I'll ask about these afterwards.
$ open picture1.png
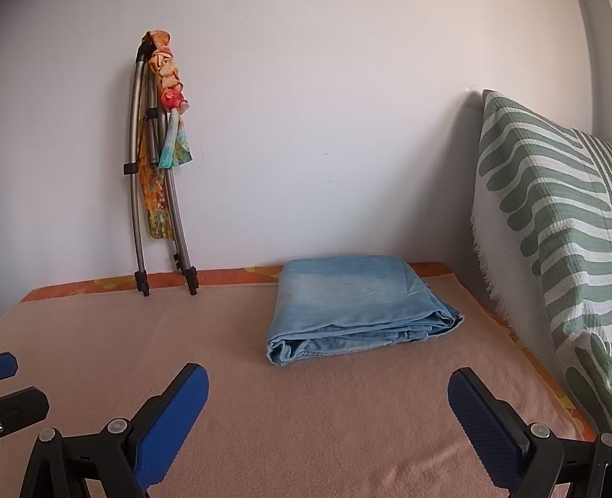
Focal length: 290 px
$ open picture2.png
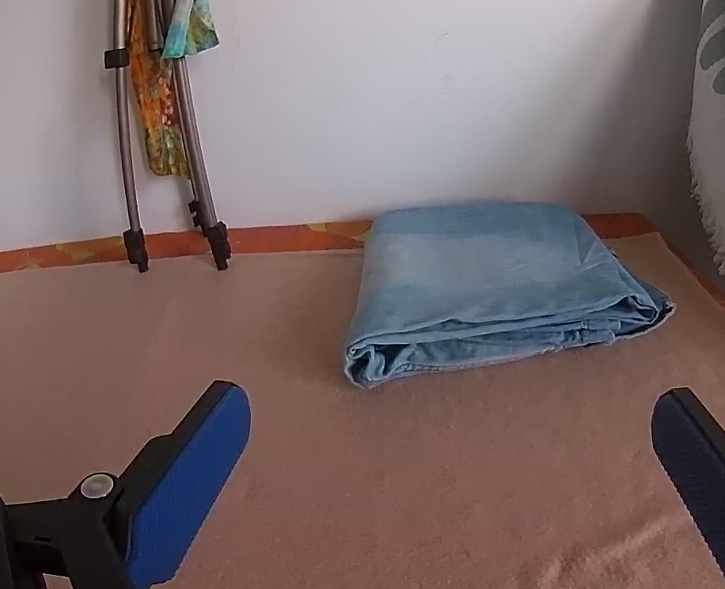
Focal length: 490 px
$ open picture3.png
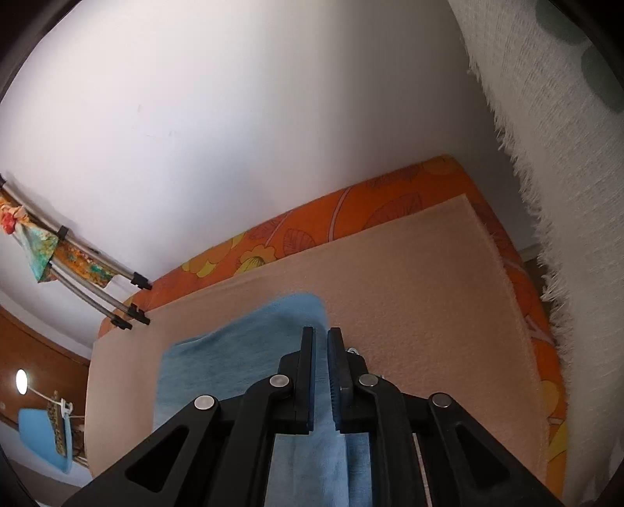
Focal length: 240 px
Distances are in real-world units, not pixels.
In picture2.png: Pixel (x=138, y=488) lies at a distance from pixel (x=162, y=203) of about 60.0 cm.
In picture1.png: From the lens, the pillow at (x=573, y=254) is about 31.0 cm away.
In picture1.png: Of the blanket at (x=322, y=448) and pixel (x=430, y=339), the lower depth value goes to the blanket at (x=322, y=448).
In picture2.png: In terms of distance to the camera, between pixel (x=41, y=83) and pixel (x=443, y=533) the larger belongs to pixel (x=41, y=83).
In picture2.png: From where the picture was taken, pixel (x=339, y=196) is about 61.1 cm away.
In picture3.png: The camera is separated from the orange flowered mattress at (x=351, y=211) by 27.0 cm.
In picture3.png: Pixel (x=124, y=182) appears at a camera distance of 24.7 cm.
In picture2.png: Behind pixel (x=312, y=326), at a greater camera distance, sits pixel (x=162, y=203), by 16.4 cm.
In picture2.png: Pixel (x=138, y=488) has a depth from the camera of 7.6 cm.
